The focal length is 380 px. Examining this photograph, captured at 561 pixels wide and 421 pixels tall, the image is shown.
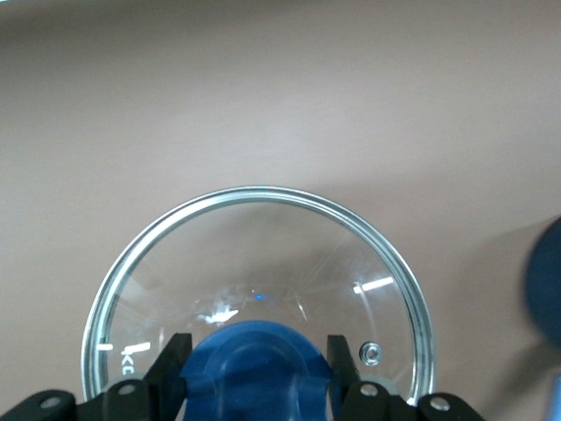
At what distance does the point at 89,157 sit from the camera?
369 millimetres

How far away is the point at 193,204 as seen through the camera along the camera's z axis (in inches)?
7.69

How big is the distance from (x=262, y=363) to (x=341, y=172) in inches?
10.10

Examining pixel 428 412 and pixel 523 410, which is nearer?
pixel 428 412

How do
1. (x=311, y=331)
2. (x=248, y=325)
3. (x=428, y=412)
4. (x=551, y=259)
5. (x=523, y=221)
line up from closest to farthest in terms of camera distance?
1. (x=428, y=412)
2. (x=248, y=325)
3. (x=311, y=331)
4. (x=551, y=259)
5. (x=523, y=221)

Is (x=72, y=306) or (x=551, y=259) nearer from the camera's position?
(x=551, y=259)

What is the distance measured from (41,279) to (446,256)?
1.339 feet

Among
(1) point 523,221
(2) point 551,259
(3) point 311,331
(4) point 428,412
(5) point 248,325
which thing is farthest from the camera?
(1) point 523,221

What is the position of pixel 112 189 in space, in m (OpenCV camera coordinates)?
(-0.165, -0.020, 0.372)

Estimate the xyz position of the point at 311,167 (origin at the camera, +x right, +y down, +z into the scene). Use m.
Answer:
(0.030, -0.042, 0.369)

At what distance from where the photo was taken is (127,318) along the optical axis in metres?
0.26

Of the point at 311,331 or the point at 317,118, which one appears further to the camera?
the point at 317,118

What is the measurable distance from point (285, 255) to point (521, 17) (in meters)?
0.31

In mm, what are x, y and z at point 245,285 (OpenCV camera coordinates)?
(-30, 65, 333)

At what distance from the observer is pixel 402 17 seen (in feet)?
1.16

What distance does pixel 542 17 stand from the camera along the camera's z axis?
351 millimetres

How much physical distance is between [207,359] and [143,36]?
0.32 m

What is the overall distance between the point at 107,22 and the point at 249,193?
27.3 centimetres

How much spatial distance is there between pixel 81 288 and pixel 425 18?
1.397 feet

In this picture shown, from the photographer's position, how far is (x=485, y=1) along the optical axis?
1.149ft

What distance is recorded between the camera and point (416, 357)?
19.8 cm

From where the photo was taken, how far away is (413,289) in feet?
0.63

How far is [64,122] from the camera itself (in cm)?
36.5
